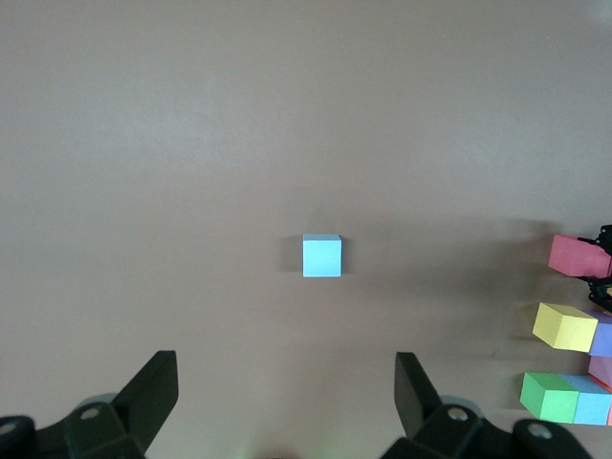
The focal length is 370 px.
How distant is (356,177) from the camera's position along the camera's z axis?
62.5 cm

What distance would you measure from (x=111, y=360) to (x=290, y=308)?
34.0 cm

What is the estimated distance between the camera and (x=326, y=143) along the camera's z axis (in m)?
0.615

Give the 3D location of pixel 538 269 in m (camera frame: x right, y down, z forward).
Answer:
(0.413, 0.064, 0.661)

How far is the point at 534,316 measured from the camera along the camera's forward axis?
0.675 meters

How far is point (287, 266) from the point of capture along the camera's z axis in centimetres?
64.7

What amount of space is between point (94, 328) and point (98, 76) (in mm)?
430

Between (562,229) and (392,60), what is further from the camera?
(562,229)

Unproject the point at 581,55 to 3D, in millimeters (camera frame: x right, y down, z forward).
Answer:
(447, -291, 603)

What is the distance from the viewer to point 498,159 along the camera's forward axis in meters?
0.627

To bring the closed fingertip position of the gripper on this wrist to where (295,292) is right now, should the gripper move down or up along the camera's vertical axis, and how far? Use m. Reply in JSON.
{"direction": "down", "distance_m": 0.041}

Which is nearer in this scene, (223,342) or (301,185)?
(301,185)

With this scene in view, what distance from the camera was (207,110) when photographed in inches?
23.66

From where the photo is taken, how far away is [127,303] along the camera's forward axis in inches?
25.62

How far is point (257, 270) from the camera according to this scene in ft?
2.123

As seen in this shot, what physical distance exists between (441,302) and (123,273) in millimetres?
564

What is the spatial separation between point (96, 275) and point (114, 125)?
259 millimetres

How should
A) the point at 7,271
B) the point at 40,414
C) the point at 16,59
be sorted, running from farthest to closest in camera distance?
the point at 40,414 → the point at 7,271 → the point at 16,59

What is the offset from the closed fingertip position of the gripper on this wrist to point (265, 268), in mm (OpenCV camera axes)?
(-66, -2, 483)

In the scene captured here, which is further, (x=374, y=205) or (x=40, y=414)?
(x=40, y=414)

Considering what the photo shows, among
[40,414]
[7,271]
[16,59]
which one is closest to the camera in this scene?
[16,59]

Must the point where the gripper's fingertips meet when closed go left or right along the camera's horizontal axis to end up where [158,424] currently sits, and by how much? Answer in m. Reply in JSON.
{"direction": "left", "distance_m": 0.044}

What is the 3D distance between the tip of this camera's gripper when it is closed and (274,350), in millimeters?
533

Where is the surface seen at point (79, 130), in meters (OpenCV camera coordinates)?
(-0.375, -0.168, 0.601)

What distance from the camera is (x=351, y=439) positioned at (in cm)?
70.7

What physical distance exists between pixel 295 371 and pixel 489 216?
442 mm

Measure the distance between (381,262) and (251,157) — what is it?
11.24 inches
